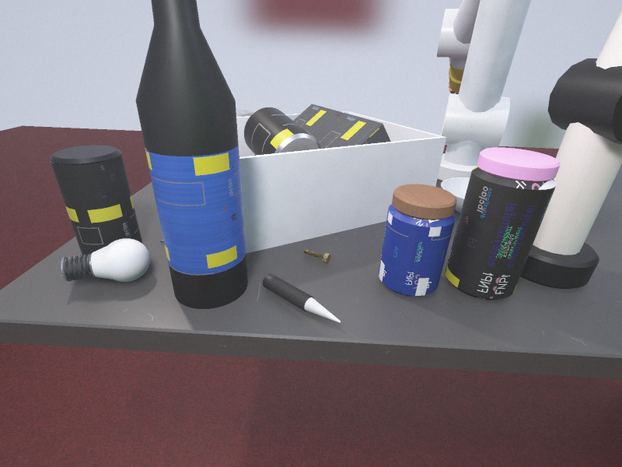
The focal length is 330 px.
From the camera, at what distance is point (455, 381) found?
1280mm

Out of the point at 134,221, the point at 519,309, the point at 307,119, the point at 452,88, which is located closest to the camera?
the point at 519,309

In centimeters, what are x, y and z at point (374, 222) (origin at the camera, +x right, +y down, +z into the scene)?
(9.5, -1.6, 50.3)

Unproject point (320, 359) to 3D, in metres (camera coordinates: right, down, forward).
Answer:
(0.009, 0.117, 0.308)

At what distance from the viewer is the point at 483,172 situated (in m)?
0.313

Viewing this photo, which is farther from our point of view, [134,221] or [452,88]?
[452,88]

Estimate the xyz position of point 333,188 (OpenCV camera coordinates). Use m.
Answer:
(0.030, -0.059, 0.440)

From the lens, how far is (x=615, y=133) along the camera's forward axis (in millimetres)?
296

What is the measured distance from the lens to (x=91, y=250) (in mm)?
380

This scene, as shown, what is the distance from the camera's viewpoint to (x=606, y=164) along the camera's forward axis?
1.058 feet

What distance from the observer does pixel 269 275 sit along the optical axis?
0.351m

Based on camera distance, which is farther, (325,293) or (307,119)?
(307,119)

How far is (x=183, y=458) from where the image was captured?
3.311 ft

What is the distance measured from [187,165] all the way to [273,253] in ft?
0.610

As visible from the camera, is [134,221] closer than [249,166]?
No

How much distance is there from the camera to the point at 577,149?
1.087ft

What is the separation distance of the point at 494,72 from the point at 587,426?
125.8cm

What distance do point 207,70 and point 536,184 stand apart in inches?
11.26

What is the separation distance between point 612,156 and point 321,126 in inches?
14.56

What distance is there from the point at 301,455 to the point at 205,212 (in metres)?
1.024

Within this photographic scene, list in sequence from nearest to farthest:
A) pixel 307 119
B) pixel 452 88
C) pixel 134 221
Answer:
pixel 134 221, pixel 307 119, pixel 452 88

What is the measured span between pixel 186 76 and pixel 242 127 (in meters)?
0.374

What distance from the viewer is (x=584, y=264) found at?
0.357 m
